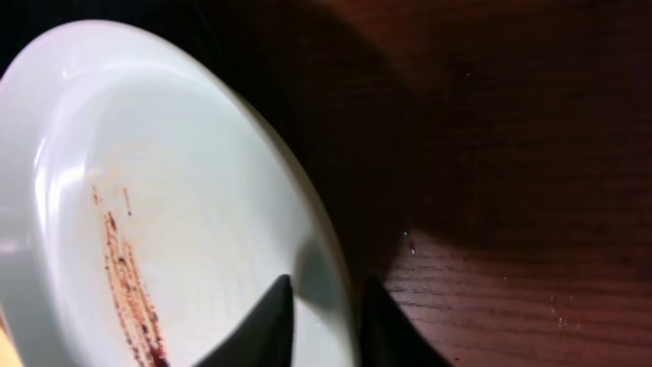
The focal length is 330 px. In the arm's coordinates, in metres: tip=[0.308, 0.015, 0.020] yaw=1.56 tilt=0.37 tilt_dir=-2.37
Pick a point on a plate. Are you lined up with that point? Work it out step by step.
Plate: pixel (161, 209)
Going straight down, the gripper lands at: (324, 298)
Gap right in the picture ~ -0.063 m
Gap up in the picture ~ 0.021 m
Picture right, in the arm's axes = (cos(yaw), sin(yaw)) = (cos(1.56), sin(1.56)) = (0.011, 1.000)
Picture up, in the arm's axes = (-sin(yaw), cos(yaw)) = (-1.000, 0.011)
Move = gap right * picture right + gap up * picture up = -0.063 * (0.011, 1.000) + 0.021 * (-1.000, 0.011) = (-0.022, -0.063) m
Goal = tip + move = (0.308, 0.015) + (-0.022, -0.063) = (0.286, -0.048) m
Distance to move = sqrt((-0.022)**2 + (-0.063)**2) = 0.067 m
Lined up (within 0.02 m)? 0.067 >= 0.02, so no
